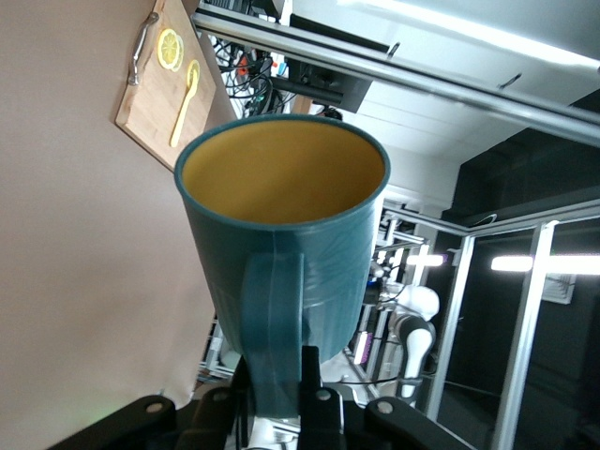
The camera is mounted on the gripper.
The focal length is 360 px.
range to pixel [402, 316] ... 106 centimeters
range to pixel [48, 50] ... 37 centimeters
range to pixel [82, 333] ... 59 centimeters
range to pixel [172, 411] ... 11 centimeters
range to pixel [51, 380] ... 54 centimeters
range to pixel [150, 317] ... 90 centimeters
